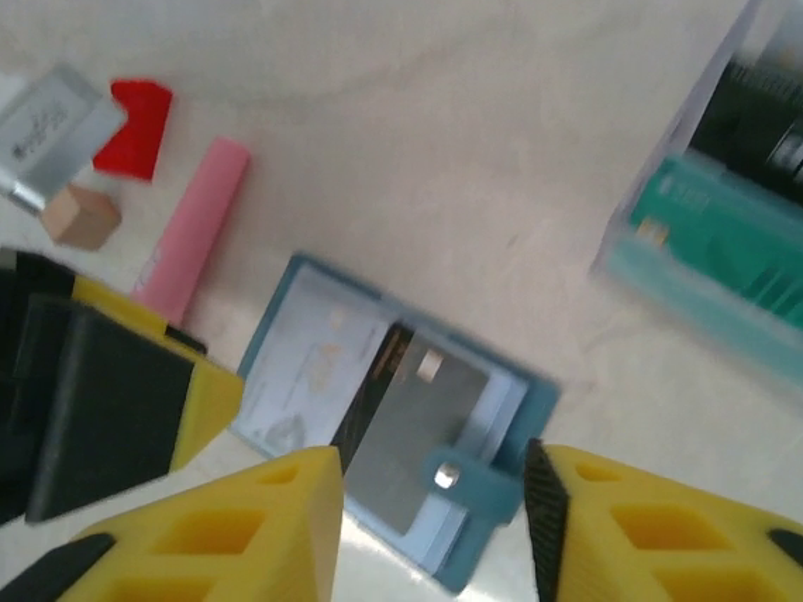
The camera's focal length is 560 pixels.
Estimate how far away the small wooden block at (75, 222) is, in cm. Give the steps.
Actual size ≈ 4.3 cm
Edges: (56, 242), (104, 194)
Size in pixels = √((104 − 56)² + (242 − 194)²) = 68 px
Depth = focal length × actual size ÷ size in pixels = 560 × 4.3 ÷ 68 = 35.4 cm
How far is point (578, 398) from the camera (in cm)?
24.5
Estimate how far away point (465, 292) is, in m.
0.271
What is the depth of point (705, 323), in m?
0.228
